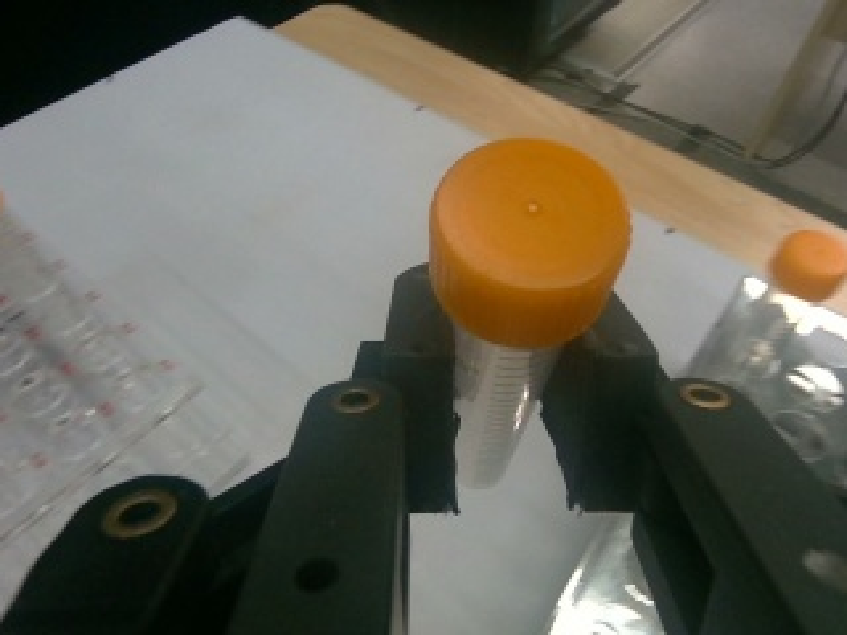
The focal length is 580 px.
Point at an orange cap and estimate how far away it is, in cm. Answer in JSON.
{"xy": [811, 263], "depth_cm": 17.1}
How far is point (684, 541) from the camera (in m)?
0.068
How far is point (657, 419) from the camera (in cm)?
7.3
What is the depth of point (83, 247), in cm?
33.0
